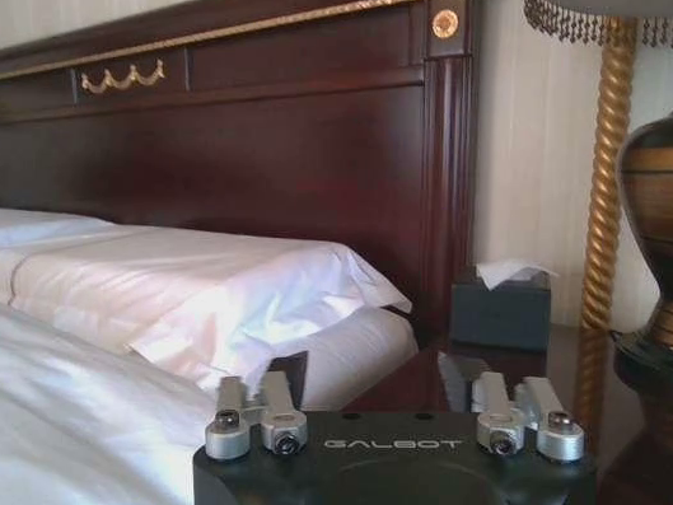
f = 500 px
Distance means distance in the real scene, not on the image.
The Euclidean distance from pixel (x=131, y=45) to pixel (x=618, y=40) measures 42.3 inches.
The distance from the camera to pixel (x=218, y=62) exceeds that to pixel (x=618, y=40) by 16.4 inches.
Of pixel (x=131, y=45) and pixel (x=423, y=71), the shallower in depth is pixel (x=423, y=71).
The distance from the camera to pixel (x=351, y=305) comes out to 30.7 inches.
Measured from the camera, pixel (x=295, y=171) is 40.5 inches away.
The actual distance between pixel (x=423, y=71) and pixel (x=295, y=171) is close to 13.1 inches.
Seen from the camera, pixel (x=403, y=48) lies at a depth of 33.5 inches.
